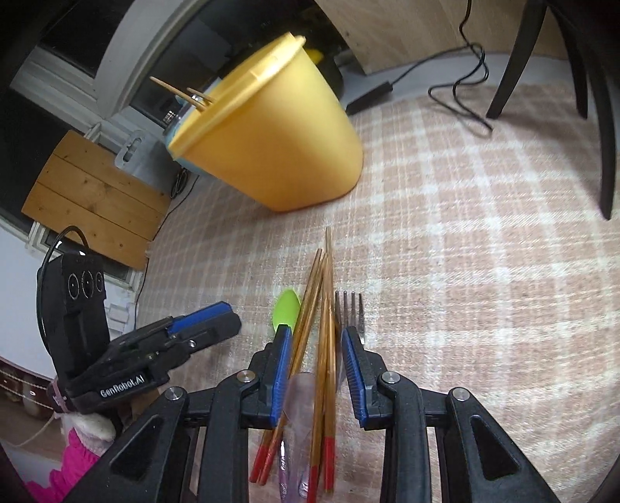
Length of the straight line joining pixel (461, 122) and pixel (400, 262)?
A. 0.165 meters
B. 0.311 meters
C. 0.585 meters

A

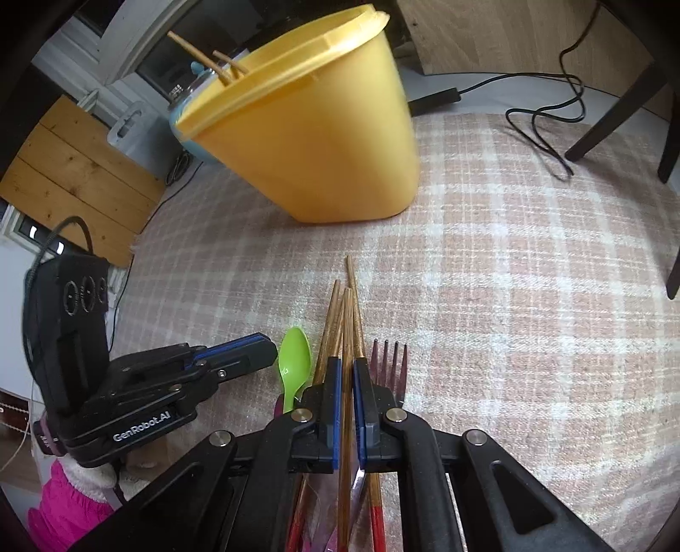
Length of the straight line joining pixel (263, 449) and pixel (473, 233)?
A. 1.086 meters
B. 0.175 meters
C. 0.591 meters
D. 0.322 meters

B

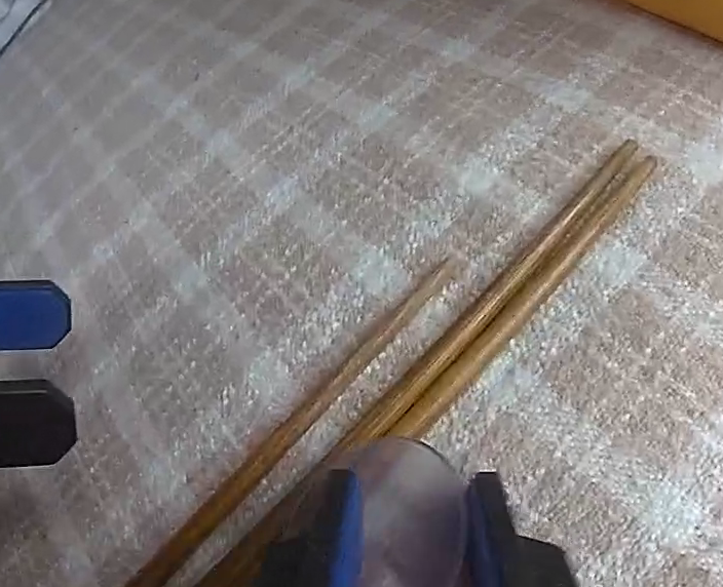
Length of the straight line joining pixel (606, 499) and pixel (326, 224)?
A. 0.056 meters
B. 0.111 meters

B

